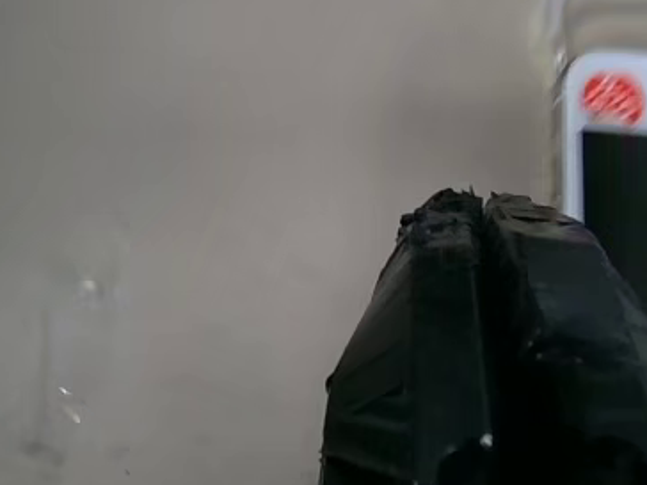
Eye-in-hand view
Tell me the width of the small red sticker @ (x=614, y=95) in the real world. Answer in a sentence. Answer: I'd say 0.5 inches.
Give me the depth of the small red sticker @ (x=614, y=95). Answer in a sentence. Answer: It's 5.2 inches away.
